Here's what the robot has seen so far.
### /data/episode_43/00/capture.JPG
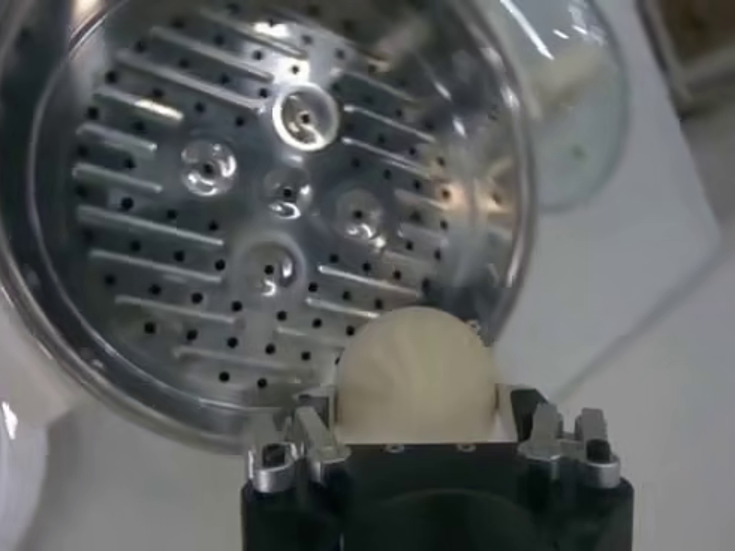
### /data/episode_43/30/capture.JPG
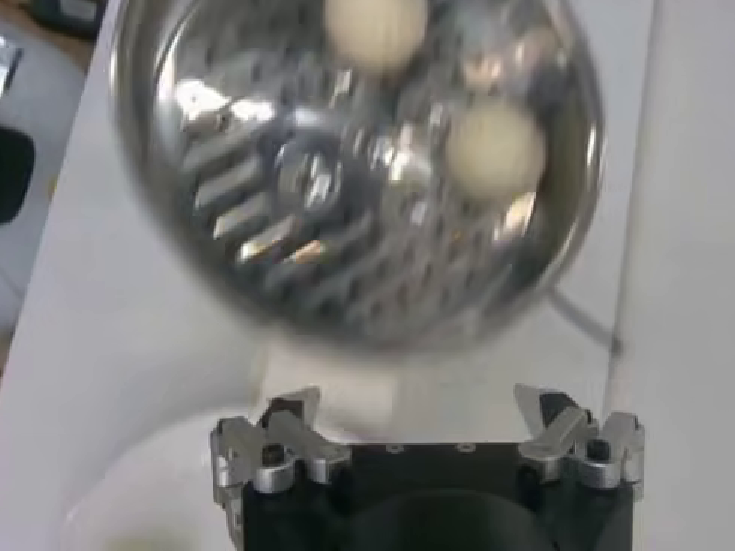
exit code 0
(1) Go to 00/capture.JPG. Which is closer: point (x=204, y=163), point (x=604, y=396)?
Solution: point (x=204, y=163)
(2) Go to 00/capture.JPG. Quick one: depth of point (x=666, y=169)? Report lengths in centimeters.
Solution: 65.0 cm
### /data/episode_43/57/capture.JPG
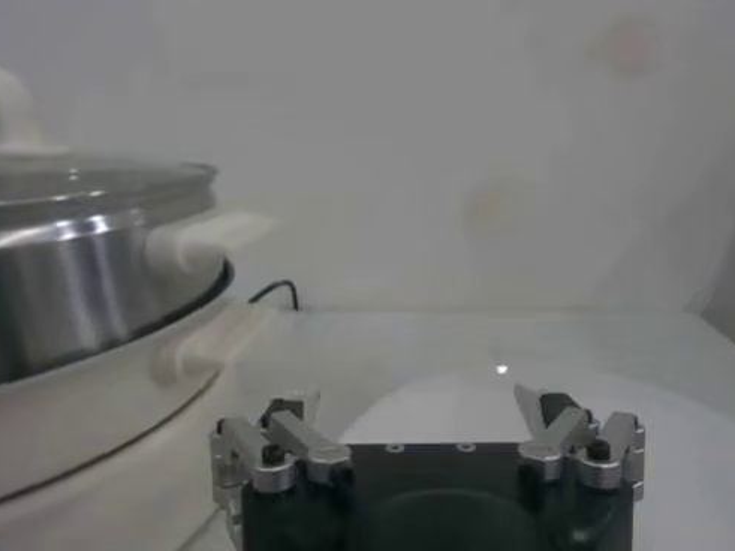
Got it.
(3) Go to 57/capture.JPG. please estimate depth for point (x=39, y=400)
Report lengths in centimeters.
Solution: 21.9 cm
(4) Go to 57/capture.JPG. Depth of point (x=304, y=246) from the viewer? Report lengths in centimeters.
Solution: 66.1 cm
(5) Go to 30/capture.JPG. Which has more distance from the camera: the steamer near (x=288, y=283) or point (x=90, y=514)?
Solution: point (x=90, y=514)
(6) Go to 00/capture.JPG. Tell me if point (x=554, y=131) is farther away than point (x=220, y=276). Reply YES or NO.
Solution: YES
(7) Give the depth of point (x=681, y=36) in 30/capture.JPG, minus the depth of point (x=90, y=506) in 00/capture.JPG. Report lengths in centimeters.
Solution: 15.3 cm
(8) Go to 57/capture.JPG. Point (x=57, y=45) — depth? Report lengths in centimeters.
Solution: 63.8 cm
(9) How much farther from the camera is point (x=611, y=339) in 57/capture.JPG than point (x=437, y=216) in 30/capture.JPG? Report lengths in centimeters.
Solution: 18.0 cm
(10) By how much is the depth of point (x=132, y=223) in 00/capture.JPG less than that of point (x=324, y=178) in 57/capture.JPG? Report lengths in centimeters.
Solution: 33.1 cm
